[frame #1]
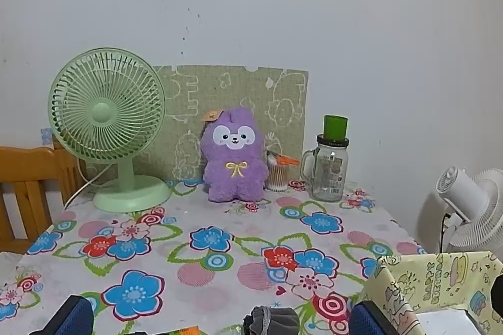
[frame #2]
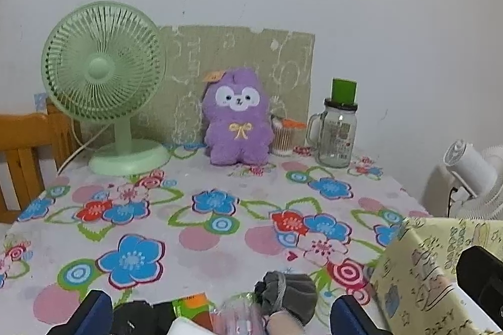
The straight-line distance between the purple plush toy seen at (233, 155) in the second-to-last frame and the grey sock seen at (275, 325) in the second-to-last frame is 16.1 inches.
